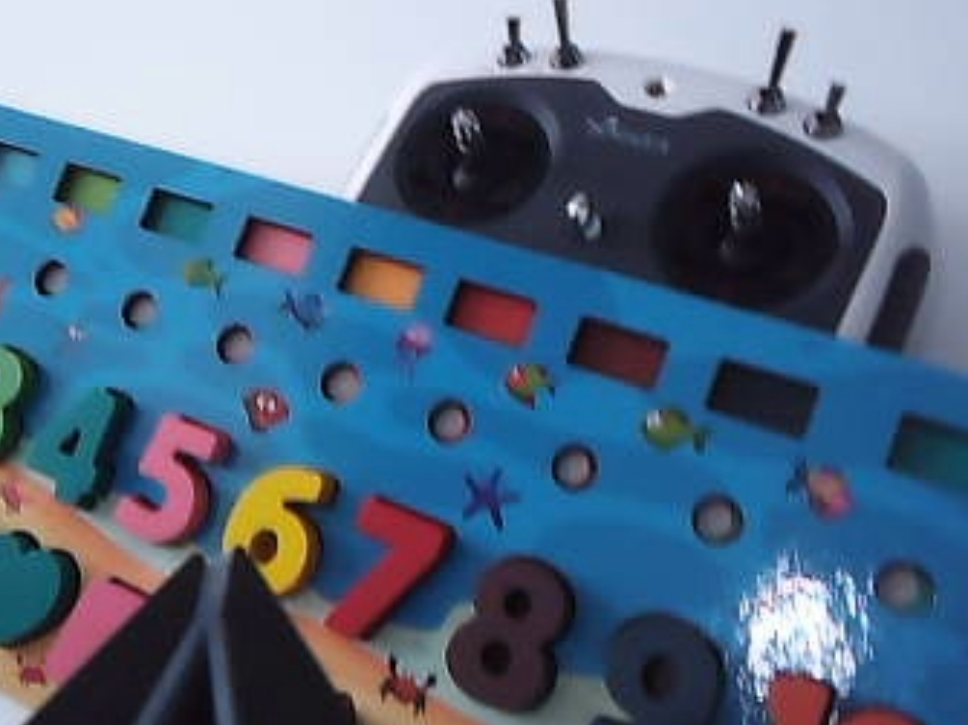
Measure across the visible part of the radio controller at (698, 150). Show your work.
Physical size ≈ 15.4 cm
Endpoints: (442, 78), (928, 215)
Apparent size = √((928 - 442)² + (215 - 78)²) = 505 px
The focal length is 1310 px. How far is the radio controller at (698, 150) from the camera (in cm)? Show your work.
Distance from the camera = focal length · physical size / apparent size = 1310 · 15.4 / 505 = 39.9 cm
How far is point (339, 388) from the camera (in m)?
0.393
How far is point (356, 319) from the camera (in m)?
0.392
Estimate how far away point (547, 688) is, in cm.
33.9
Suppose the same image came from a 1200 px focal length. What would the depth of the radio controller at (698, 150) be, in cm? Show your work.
Distance from the camera = focal length · physical size / apparent size = 1200 · 15.4 / 505 = 36.6 cm
